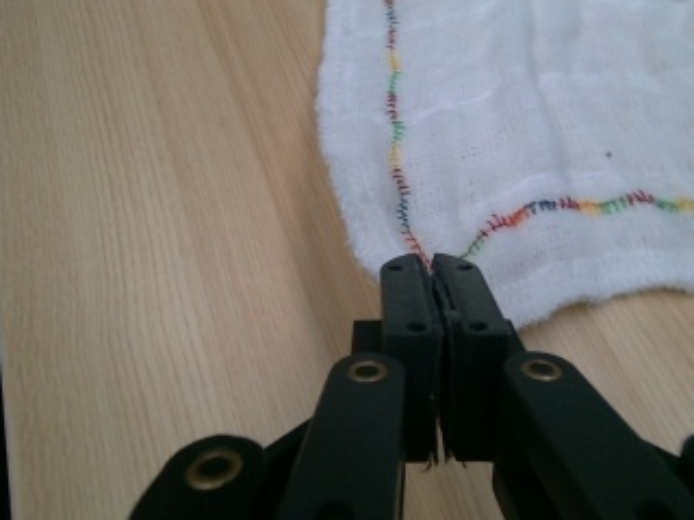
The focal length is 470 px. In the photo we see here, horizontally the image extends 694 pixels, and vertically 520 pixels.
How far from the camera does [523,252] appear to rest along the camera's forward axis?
13.0 centimetres

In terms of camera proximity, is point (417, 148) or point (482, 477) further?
point (417, 148)

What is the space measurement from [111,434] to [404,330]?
0.09 metres

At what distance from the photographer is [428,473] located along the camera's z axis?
4.38 inches

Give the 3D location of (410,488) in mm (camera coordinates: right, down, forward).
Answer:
(16, 55, 113)

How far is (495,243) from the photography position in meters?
0.13

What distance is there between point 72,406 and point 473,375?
108mm

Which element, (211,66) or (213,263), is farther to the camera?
(211,66)

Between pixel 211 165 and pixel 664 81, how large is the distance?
0.567 feet

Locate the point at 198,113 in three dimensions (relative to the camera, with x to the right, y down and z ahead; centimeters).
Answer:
(-5.2, -5.2, 17.2)

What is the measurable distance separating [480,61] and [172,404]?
0.16m

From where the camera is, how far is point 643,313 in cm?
13.5

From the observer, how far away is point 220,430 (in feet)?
0.41

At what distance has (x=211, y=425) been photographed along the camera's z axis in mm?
124

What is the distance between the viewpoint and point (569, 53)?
177mm

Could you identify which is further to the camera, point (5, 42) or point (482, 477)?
point (5, 42)

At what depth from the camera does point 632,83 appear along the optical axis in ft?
0.56

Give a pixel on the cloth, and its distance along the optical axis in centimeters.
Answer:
(599, 131), 16.1 centimeters
